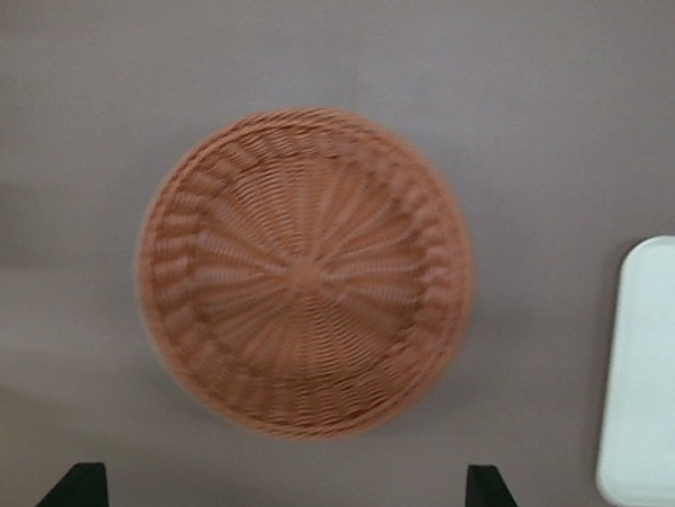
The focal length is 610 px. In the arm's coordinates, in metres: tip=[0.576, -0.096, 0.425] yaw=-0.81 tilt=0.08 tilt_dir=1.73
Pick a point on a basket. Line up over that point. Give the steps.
Basket: pixel (306, 258)
Spot straight below the gripper: (349, 280)
Gap right in the picture ≈ -0.039 m
Gap up in the picture ≈ 0.021 m
Picture right, in the arm's axes = (cos(yaw), sin(yaw)) = (cos(-0.81), sin(-0.81)) = (0.689, -0.724)
Picture up, in the arm's axes = (-sin(yaw), cos(yaw)) = (0.724, 0.689)
Move = gap right × picture right + gap up × picture up = -0.039 × (0.689, -0.724) + 0.021 × (0.724, 0.689) = (-0.012, 0.043) m
Goal = tip + move = (0.576, -0.096) + (-0.012, 0.043) = (0.564, -0.053) m
Distance to move = √((-0.012)² + 0.043²) = 0.045 m
Lined up already (within 0.02 m)? 0.045 ≥ 0.02, so no
